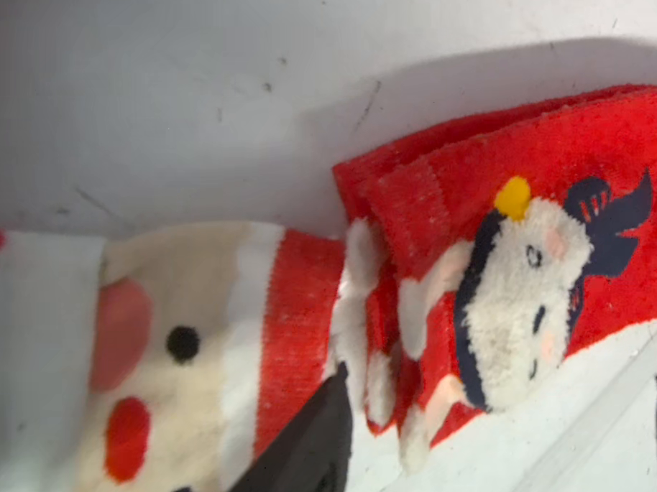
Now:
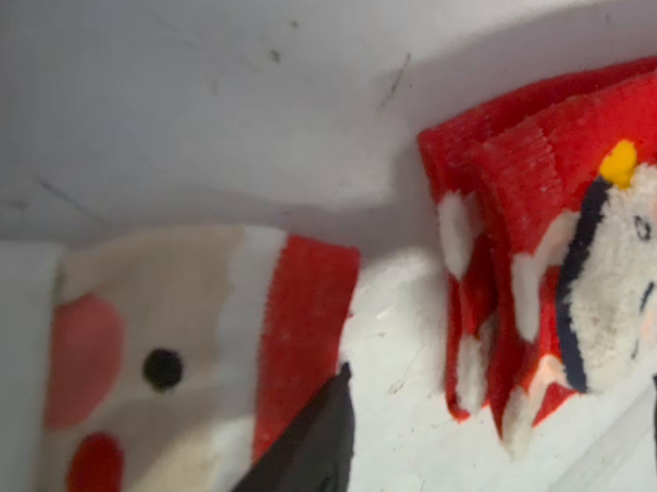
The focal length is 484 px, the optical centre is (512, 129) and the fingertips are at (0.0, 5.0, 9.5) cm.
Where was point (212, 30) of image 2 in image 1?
[217, 68]
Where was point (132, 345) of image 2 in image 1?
[158, 322]
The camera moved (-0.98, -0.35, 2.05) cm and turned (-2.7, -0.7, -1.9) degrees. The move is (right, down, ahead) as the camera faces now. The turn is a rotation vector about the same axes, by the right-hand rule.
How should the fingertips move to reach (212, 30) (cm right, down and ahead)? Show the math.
Same point in image 1: (217, 68)
Lens distortion: small
Without the rotation = (217, 68) rotated by (2.7, 0.7, 1.9) degrees = (225, 36)
Disparity in x = 225 - 212 = 13 px
Pixels from centre = 225 - 512 = -287 px
Depth = (focal length · move right - pixels from centre · move ahead) / disparity = (484 · (-0.98) - (-287) · 2.05) / 13 = (-474.32 - (-588.35)) / 13 = 114.03 / 13 = 8.8 cm
Right of the camera = (x - centre x) · depth / focal length = (212 - 512) · 8.8 / 484 = -5.5 cm
Down from the camera = (y - centre y) · depth / focal length = (30 - 129) · 8.8 / 484 = -1.8 cm
Offset = (right, down, depth) - fingertips = (-5.5, -1.8, 8.8) - (0.0, 5.0, 9.5) = (-5.5, -6.8, -0.7) cm
Would closing now pinch that exact spot? no
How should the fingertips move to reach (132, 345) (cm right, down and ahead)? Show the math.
Same point in image 1: (158, 322)
Lens distortion: small
Without the rotation = (158, 322) rotated by (2.7, 0.7, 1.9) degrees = (167, 283)
Disparity in y = 283 - 345 = -62 px
Pixels from centre = 283 - 129 = 154 px
Depth = (focal length · move down - pixels from centre · move ahead) / disparity = (484 · (-0.35) - 154 · 2.05) / (-62) = (-169.4 - 315.7) / (-62) = -485.1 / (-62) = 7.8 cm
Right of the camera ≈ -6.1 cm
Down from the camera ≈ 3.3 cm
Offset = (right, down, depth) - fingertips = (-6.1, 3.3, 7.8) - (0.0, 5.0, 9.5) = (-6.1, -1.7, -1.7) cm
Would closing now pinch that exact spot? no
